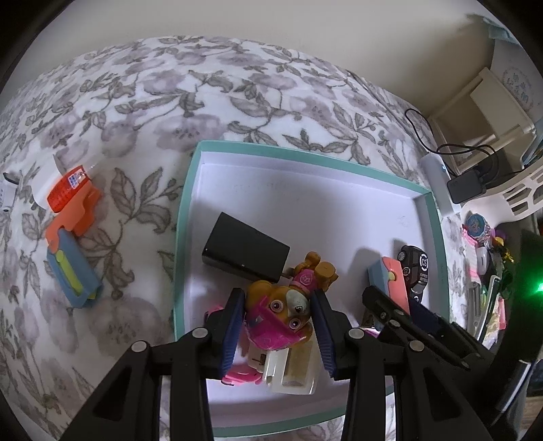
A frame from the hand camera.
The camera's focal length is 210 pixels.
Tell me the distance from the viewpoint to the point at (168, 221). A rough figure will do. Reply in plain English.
153 mm.
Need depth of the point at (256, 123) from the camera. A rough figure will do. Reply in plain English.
Approximately 200 mm.
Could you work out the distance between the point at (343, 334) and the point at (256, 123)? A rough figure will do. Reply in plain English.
It comes to 210 mm.
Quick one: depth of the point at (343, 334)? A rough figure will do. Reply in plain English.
Maybe 76 mm.
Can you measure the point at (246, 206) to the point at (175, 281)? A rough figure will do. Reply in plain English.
They're about 84 mm apart.
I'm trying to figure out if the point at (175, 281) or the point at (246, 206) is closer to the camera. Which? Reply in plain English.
The nearer one is the point at (175, 281).
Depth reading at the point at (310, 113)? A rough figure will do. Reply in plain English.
Maybe 227 mm.
